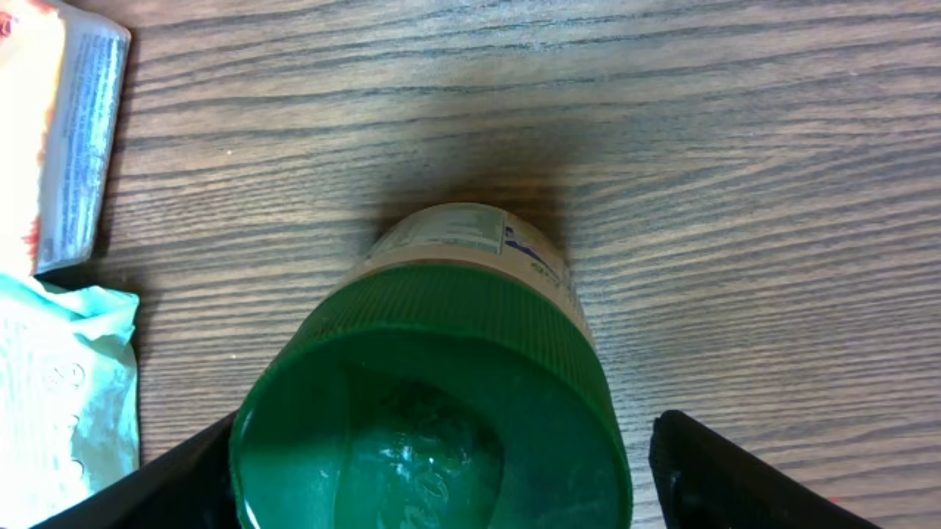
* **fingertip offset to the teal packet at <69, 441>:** left 0.132 meters, down 0.049 meters, forward 0.045 meters
